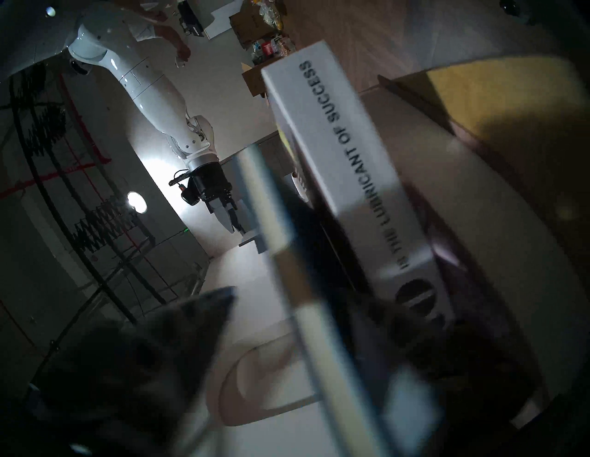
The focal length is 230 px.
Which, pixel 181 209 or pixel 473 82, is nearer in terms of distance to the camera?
pixel 473 82

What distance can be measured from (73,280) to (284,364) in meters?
4.077

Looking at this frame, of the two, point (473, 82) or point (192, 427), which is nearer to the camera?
point (473, 82)

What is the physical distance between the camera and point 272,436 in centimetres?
115.0

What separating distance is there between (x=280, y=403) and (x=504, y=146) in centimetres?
197.1

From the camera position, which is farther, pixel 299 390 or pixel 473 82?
pixel 299 390

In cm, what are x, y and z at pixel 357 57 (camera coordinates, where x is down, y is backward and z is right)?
(-116.6, -139.4, 46.7)

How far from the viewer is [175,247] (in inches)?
218.41

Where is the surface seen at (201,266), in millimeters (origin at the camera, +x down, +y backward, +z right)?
(784, -4381, -1759)

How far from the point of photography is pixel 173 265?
18.725ft

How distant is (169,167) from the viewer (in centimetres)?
382.1

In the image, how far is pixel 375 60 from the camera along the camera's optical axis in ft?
4.049

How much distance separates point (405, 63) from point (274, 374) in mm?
2314

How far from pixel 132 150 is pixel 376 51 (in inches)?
214.49

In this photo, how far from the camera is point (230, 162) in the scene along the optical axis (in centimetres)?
381.1

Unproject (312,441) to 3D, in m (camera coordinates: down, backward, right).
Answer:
(1.181, -1.042, 0.129)

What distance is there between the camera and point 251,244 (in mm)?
4278

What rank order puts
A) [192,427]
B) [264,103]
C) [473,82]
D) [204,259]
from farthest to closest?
[204,259]
[264,103]
[192,427]
[473,82]

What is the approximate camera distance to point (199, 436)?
130.7 cm

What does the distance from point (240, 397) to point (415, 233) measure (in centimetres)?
218.4

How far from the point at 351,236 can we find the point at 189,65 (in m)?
4.344

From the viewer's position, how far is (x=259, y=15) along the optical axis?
246.5 centimetres

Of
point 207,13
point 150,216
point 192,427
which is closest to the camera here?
point 192,427
